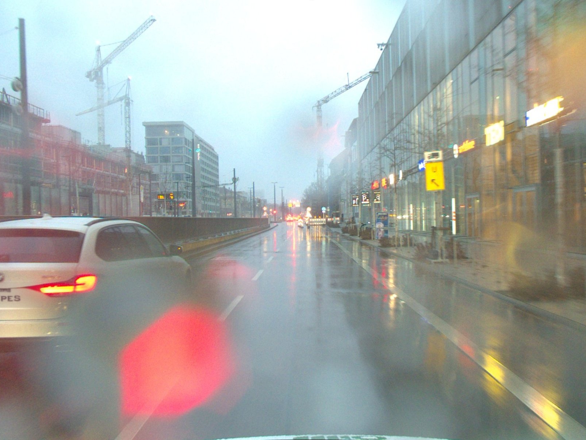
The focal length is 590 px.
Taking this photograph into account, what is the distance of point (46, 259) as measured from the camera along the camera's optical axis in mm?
4805

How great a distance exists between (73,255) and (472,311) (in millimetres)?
16058

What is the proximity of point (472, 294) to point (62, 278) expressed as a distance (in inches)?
637

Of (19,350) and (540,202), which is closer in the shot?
(19,350)

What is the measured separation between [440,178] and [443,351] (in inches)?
213

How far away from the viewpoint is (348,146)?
64.7 feet

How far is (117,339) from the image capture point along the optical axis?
5.49 metres

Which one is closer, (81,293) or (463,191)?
(81,293)

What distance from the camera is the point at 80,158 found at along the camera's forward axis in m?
31.2

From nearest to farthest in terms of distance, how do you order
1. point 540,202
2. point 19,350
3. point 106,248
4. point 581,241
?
point 19,350
point 106,248
point 581,241
point 540,202

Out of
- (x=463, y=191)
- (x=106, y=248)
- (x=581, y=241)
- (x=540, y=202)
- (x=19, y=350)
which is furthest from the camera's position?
(x=540, y=202)

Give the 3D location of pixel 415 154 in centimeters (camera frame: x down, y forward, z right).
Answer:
(-207, 1948, 405)

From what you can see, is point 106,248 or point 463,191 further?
point 463,191

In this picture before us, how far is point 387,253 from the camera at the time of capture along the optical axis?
64.5 feet

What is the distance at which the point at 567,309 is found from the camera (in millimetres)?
9324

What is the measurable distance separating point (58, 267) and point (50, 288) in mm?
179

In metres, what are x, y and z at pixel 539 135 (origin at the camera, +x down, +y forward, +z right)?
(-2.44, 17.78, 7.49)

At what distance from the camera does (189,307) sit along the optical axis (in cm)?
861

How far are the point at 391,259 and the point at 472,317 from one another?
315 centimetres

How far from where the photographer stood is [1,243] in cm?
480

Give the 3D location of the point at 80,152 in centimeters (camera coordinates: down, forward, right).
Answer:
(-335, 3104, -1103)

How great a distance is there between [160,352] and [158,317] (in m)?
0.39

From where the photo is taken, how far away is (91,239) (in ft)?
17.4
